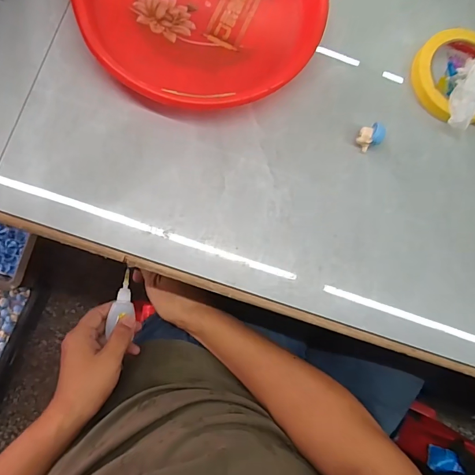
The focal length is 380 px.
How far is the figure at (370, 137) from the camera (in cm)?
39.7
